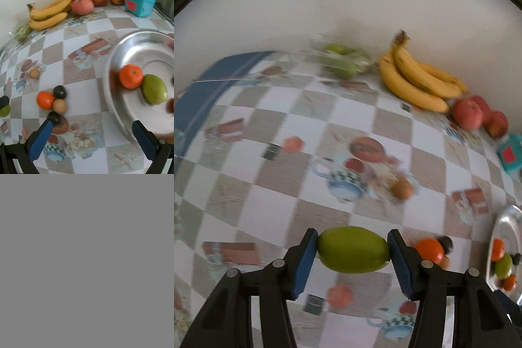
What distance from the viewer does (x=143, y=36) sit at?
0.15 m

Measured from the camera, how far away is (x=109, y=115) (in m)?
0.15

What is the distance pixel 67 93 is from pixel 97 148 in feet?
0.37

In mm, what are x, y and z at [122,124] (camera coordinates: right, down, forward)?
(45, 48, 108)

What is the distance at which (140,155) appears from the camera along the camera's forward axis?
0.360 ft

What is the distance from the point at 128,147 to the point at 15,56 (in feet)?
1.45

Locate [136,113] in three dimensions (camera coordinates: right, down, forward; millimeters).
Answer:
(79, 42, 134)

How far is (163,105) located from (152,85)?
0.06 m

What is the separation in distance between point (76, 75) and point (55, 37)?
0.15 meters

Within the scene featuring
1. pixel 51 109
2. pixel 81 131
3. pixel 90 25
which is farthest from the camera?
pixel 90 25

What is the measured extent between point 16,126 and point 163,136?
0.33m

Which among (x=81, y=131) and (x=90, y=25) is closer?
(x=81, y=131)

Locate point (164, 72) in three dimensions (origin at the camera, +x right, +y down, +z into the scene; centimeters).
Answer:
(15.1, -3.2, 14.1)

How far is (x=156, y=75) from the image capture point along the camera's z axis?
0.473ft

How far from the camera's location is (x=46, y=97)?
153 millimetres

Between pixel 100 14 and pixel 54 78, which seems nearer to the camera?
pixel 54 78

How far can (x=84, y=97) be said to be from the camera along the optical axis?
0.544 feet

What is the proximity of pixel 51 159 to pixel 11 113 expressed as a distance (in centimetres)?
17.9

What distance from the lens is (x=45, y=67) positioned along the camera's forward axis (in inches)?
8.34

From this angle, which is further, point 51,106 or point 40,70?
point 40,70

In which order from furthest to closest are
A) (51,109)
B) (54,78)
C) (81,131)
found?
(54,78)
(51,109)
(81,131)

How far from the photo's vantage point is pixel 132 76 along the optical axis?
125mm

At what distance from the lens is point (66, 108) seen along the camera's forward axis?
15.6 cm
